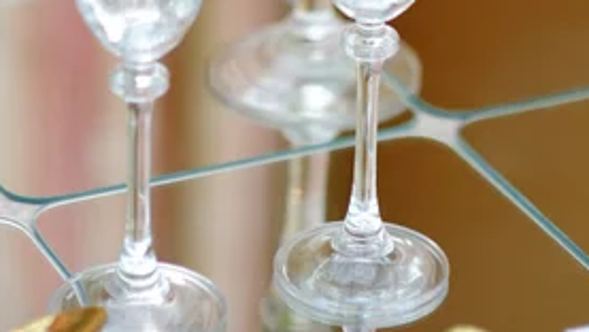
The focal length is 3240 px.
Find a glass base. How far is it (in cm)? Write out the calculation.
Location: (303, 79)
Endpoints: (209, 73), (419, 88)
Apparent size = sqrt((419 - 209)^2 + (88 - 73)^2) = 211 px
True size: about 8.8 cm
Depth = focal length * true size / apparent size = 3240 * 8.8 / 211 = 135.1 cm
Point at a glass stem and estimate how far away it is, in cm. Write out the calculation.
Location: (139, 177)
Endpoints: (139, 67), (139, 294)
Apparent size = 294 - 67 = 227 px
True size: about 8.1 cm
Depth = focal length * true size / apparent size = 3240 * 8.1 / 227 = 115.6 cm
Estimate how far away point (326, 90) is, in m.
1.342
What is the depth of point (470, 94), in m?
1.343
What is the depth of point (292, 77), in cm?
134.9
